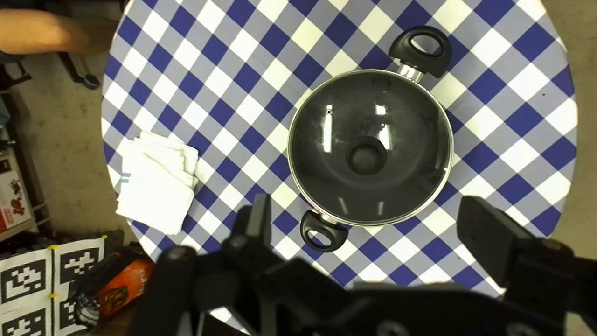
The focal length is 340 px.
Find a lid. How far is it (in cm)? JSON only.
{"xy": [370, 140], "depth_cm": 48.2}
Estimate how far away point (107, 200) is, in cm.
177.9
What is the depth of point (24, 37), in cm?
96.0
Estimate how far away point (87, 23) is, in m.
1.11
